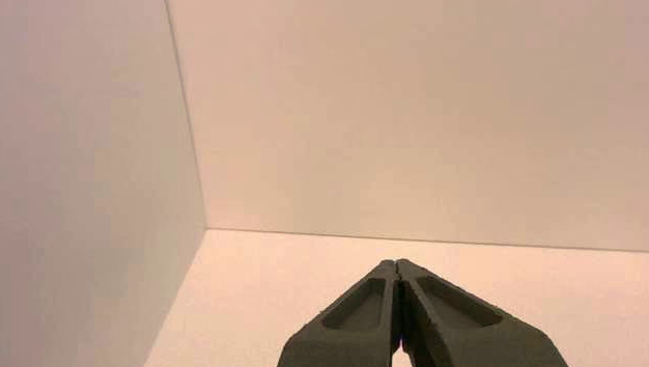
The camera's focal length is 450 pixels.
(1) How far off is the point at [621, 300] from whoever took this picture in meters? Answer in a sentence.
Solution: As far as I can tell, the point at [621, 300] is 0.588 m from the camera.
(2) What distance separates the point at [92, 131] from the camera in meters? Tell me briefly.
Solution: The point at [92, 131] sits 0.443 m from the camera.
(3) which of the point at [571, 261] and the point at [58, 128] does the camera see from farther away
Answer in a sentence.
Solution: Of the two, the point at [571, 261] and the point at [58, 128], the farther is the point at [571, 261].
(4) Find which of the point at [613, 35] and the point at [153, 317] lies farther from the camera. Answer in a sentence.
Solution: Between the point at [613, 35] and the point at [153, 317], the more distant from the lens is the point at [153, 317].
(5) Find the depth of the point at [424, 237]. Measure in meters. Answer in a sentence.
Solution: The point at [424, 237] lies at roughly 0.696 m from the camera.
